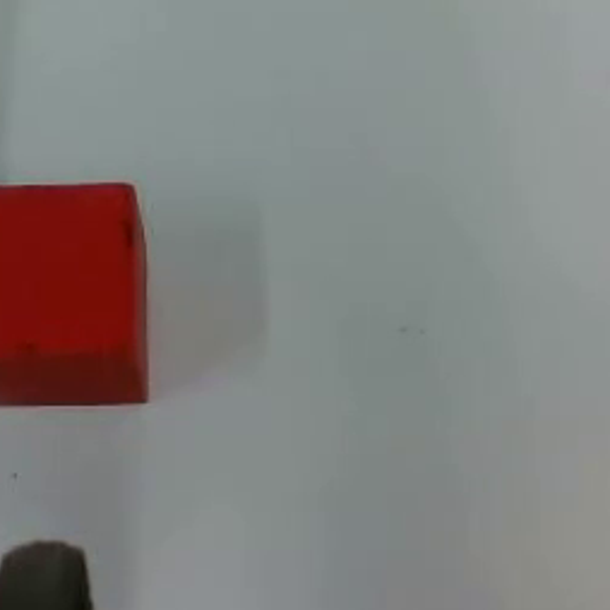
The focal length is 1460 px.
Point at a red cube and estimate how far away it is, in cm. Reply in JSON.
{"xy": [51, 262], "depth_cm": 39.5}
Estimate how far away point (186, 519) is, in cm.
41.4
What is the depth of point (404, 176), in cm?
45.4
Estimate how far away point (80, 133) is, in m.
0.467
